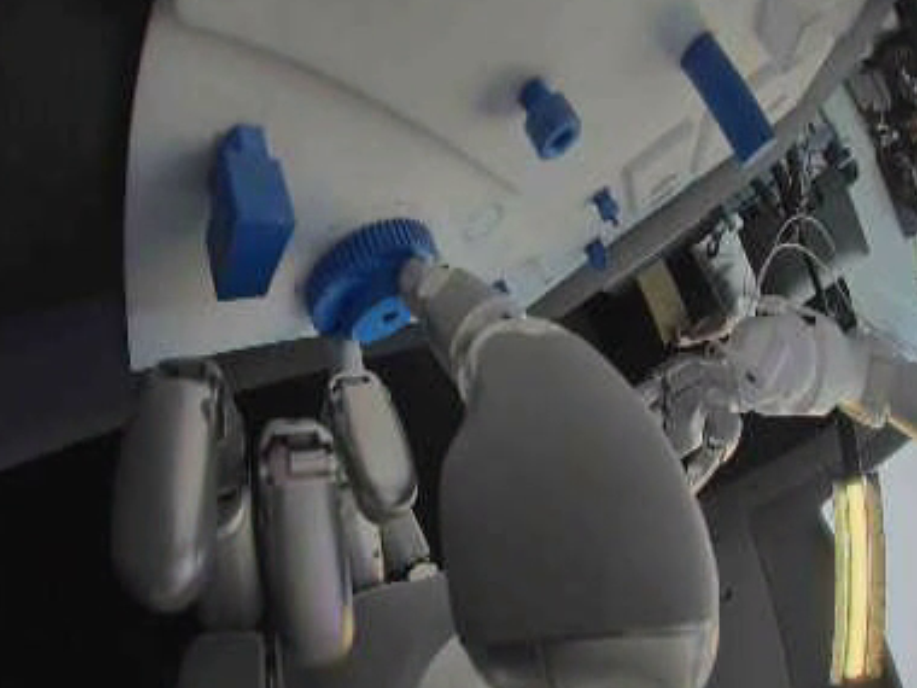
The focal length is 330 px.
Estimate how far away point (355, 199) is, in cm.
10.0
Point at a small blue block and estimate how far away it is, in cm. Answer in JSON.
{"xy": [254, 220], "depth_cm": 5.2}
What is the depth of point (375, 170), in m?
0.092
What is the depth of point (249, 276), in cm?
6.3
